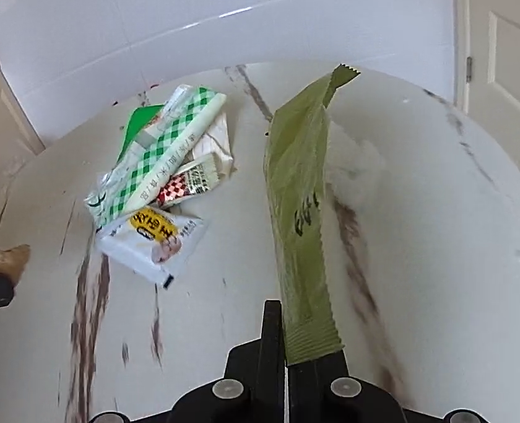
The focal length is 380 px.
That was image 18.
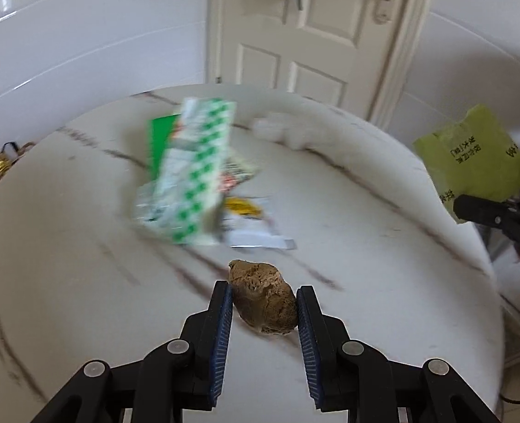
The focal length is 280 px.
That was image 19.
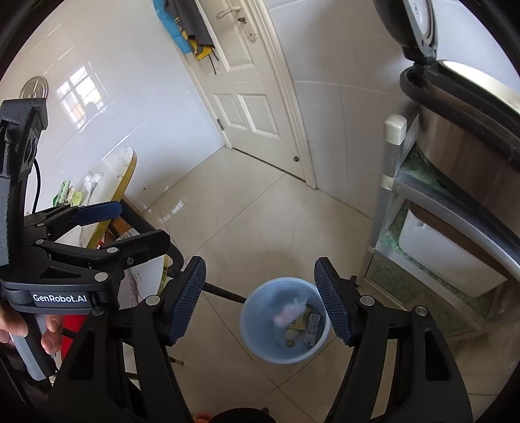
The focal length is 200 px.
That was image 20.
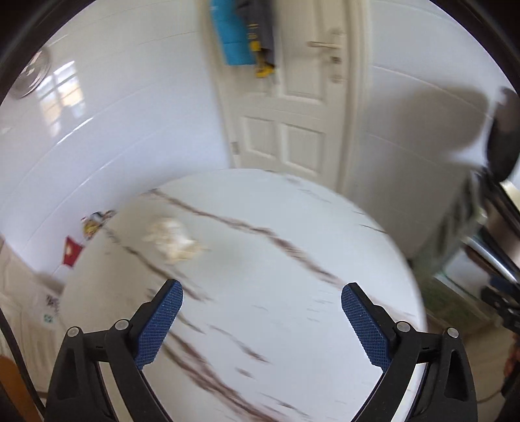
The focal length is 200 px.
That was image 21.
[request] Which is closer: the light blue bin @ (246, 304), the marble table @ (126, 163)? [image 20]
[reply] the marble table
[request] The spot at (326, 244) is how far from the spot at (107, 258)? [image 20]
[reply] around 33.6 inches
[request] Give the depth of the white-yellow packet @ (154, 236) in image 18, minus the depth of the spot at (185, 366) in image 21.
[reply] 3.4 inches
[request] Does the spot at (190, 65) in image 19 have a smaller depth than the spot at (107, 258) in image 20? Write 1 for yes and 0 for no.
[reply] 0
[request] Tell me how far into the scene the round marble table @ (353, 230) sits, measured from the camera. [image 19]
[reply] around 9.6 inches
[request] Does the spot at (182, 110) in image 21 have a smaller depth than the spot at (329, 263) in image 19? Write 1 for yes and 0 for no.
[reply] 0
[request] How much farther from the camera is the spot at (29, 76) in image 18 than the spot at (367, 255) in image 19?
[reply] 37.9 inches
